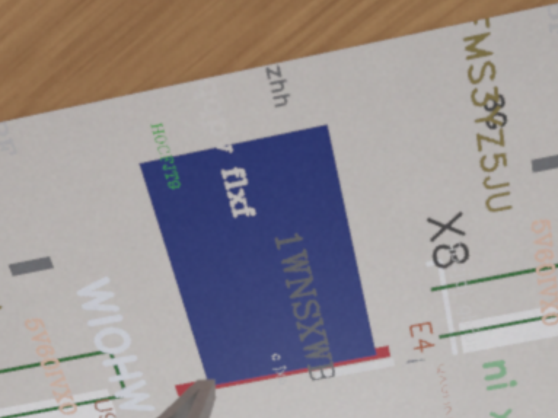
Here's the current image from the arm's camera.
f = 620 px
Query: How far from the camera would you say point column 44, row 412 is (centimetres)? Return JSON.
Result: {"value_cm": 20.4}
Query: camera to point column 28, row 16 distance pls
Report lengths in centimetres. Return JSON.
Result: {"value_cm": 16.8}
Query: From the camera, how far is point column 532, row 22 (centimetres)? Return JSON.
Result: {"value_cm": 15.7}
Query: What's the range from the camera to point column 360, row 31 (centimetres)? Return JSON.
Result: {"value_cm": 16.1}
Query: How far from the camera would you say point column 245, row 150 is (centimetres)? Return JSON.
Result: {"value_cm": 17.3}
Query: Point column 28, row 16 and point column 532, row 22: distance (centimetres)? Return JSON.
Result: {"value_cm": 13.0}
